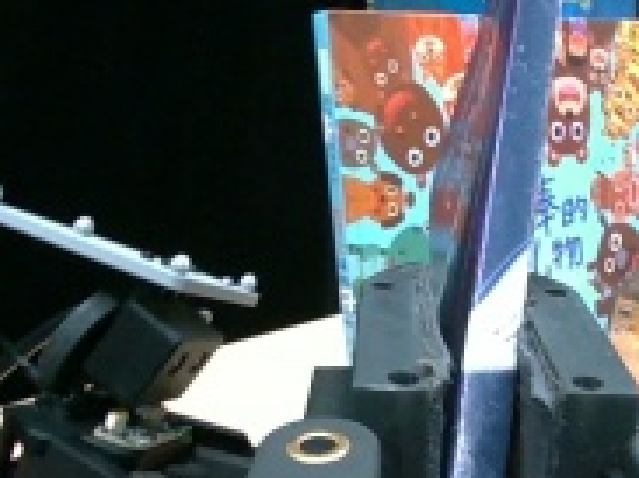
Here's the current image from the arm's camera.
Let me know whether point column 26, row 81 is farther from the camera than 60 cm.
yes

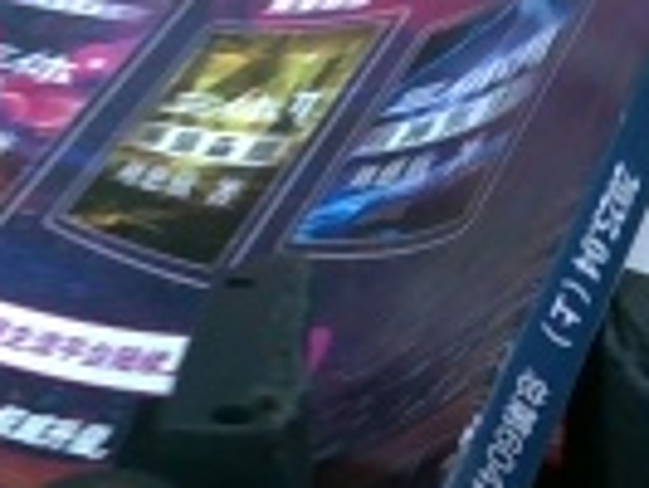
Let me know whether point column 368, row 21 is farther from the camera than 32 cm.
no

